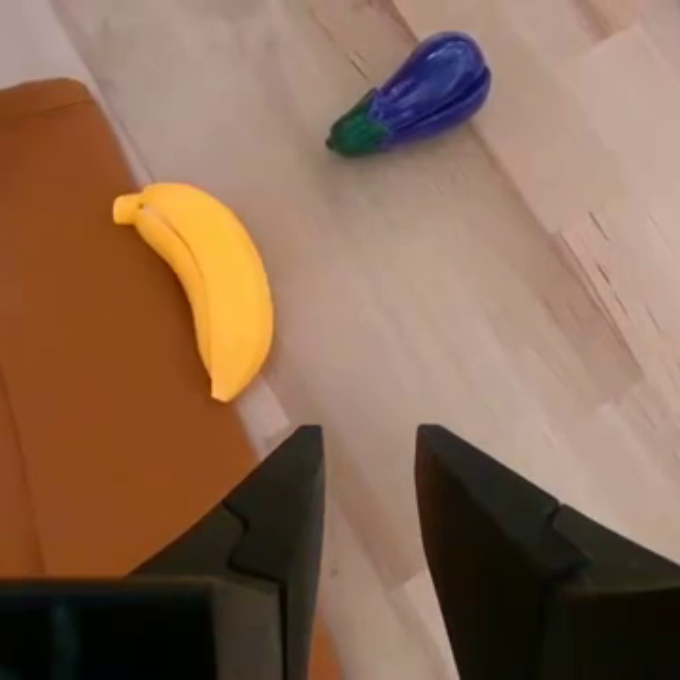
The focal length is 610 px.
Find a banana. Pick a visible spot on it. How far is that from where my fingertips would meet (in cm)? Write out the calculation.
Where the fingertips would meet: at (380, 448), depth ≈ 10.9 cm
Banana: at (206, 284), depth ≈ 24.4 cm
Ahead = object depth - fingertip depth = 24.4 - 10.9 = 13.5 cm
Right of the fingertips ≈ -5.6 cm
Down from the fingertips ≈ -4.2 cm
Straight-line distance = √(ahead² + right² + down²) = √(13.5² + (-5.6)² + (-4.2)²) = 15.2 cm
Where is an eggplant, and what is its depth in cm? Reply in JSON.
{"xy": [416, 93], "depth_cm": 25.3}
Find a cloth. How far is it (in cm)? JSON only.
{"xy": [2, 359], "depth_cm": 26.2}
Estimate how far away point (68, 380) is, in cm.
25.9
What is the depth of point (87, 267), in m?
0.26
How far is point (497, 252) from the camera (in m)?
0.27
